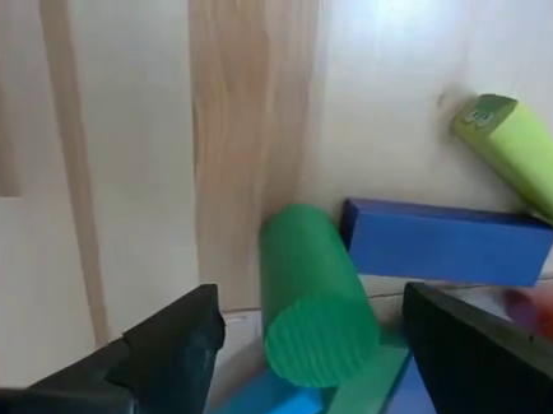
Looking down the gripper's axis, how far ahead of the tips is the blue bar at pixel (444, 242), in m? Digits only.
0.037
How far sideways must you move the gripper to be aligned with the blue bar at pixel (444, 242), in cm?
right by 4.6
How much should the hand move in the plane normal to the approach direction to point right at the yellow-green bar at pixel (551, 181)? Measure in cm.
right by 7.4, up by 2.5
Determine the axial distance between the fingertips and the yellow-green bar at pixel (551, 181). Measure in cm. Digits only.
2.9
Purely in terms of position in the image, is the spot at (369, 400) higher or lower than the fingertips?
lower
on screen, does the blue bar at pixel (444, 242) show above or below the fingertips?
above
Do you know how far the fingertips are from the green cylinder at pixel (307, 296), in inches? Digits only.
0.5
